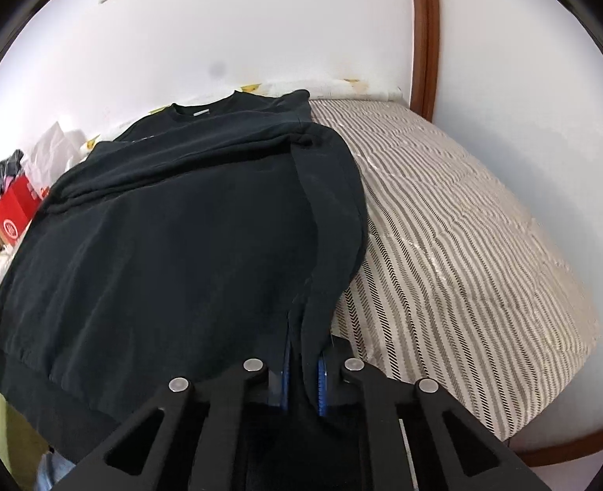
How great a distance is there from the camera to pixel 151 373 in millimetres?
99

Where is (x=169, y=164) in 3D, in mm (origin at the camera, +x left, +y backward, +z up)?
(139, -222, 86)

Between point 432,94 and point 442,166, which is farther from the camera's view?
point 432,94

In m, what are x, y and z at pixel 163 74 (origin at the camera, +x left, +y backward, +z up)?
(0.348, -0.433, 0.434)

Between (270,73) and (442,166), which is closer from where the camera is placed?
(442,166)

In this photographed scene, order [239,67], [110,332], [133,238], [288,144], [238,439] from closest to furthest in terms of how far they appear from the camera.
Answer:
1. [238,439]
2. [110,332]
3. [133,238]
4. [288,144]
5. [239,67]

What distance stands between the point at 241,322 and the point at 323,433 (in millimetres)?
68

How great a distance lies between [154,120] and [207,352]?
1.704ft

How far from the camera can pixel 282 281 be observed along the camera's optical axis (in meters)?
0.136

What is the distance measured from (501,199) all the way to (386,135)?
0.177 m

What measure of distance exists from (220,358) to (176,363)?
2.5cm

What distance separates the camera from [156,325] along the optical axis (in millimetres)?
117

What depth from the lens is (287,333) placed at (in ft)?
0.326

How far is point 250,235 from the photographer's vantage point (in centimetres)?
15.8

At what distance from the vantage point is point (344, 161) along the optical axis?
203 millimetres

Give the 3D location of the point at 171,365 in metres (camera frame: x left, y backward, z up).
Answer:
(0.068, -0.103, -0.061)

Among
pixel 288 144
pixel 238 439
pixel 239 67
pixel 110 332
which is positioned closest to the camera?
pixel 238 439

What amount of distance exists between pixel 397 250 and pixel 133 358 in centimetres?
17.6

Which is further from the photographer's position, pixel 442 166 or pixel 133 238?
pixel 442 166

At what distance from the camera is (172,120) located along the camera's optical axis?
402mm

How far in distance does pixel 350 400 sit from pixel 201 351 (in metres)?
0.079

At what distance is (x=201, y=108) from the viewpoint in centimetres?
43.0

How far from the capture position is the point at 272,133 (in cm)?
23.8
